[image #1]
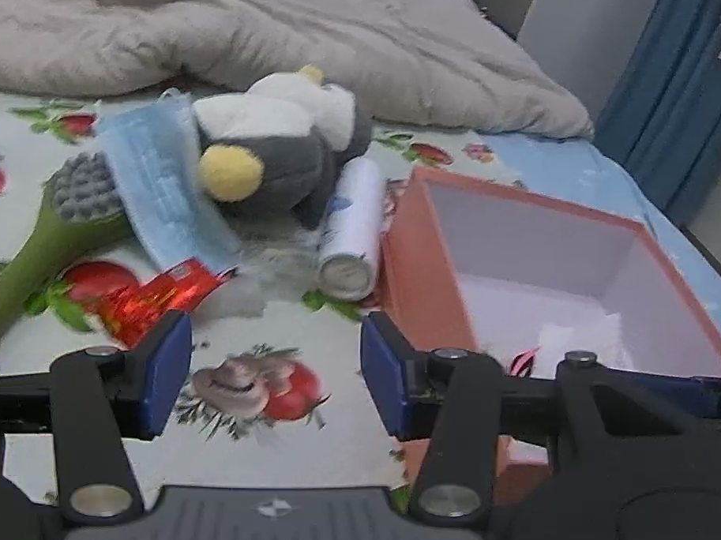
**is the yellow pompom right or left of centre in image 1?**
Left

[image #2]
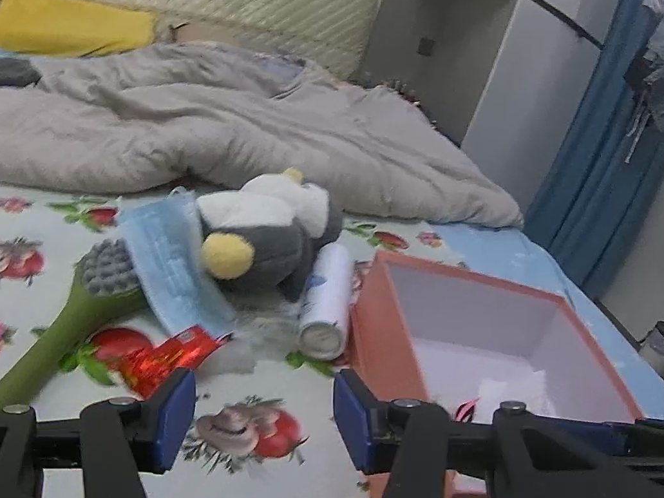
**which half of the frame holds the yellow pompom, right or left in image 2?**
Left

